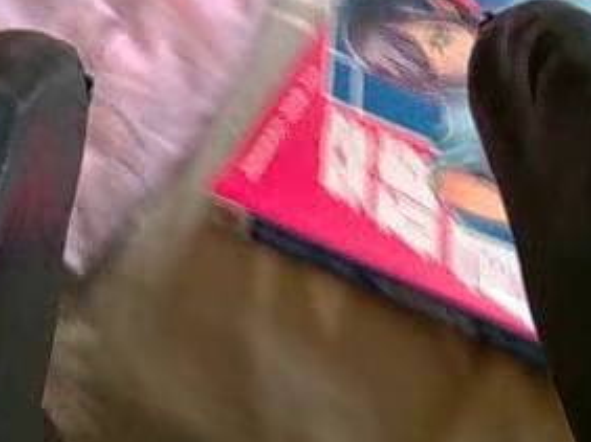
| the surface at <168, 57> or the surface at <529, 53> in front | the surface at <529, 53> |
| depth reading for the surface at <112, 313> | 0.276 m |
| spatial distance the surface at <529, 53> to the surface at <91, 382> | 0.228 m |
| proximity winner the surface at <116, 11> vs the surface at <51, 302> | the surface at <51, 302> |
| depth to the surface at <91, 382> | 0.281 m |
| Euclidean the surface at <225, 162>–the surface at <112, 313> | 0.063 m |
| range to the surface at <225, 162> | 0.267 m |
